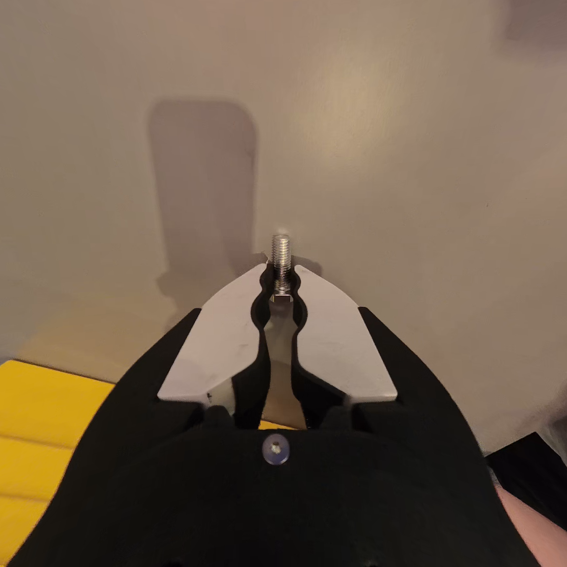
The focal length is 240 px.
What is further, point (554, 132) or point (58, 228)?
point (58, 228)

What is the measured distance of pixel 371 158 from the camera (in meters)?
0.115

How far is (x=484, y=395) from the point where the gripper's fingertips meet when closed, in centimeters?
22.2

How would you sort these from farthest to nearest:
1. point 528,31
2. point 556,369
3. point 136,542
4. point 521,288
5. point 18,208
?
1. point 556,369
2. point 521,288
3. point 18,208
4. point 528,31
5. point 136,542

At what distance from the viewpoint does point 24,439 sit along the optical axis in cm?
14.5

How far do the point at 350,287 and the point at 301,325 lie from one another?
0.074 m

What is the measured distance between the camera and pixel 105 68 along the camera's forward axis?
0.097 m

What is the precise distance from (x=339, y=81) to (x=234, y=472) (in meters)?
0.137

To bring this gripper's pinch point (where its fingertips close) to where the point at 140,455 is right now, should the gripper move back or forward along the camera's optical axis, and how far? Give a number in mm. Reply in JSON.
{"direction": "back", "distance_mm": 92}

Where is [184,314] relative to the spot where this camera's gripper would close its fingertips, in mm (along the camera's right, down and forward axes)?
(-67, 30, 19)

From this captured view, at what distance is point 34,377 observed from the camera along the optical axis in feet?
0.576

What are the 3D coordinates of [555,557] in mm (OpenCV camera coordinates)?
(266, 267, 232)

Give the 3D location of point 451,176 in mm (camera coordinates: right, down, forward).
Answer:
(84, -54, 119)

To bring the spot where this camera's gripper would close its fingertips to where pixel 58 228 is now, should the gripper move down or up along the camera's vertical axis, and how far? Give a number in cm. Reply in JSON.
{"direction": "up", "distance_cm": 2.1}

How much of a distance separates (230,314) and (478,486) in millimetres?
79

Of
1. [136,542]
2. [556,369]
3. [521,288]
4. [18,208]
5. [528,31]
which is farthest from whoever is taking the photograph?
[556,369]

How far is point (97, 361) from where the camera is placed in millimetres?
184

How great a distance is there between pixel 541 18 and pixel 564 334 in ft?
0.641

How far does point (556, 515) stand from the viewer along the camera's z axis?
289 millimetres

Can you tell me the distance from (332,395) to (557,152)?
0.519ft

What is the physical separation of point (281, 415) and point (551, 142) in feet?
0.846

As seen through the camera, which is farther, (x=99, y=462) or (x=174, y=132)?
(x=174, y=132)

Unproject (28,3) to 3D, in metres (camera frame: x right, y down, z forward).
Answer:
(-0.093, -0.103, 0.087)

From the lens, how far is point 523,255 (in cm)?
14.2

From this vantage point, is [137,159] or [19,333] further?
[19,333]

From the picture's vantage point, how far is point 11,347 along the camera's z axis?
0.176 meters

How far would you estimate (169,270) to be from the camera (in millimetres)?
145
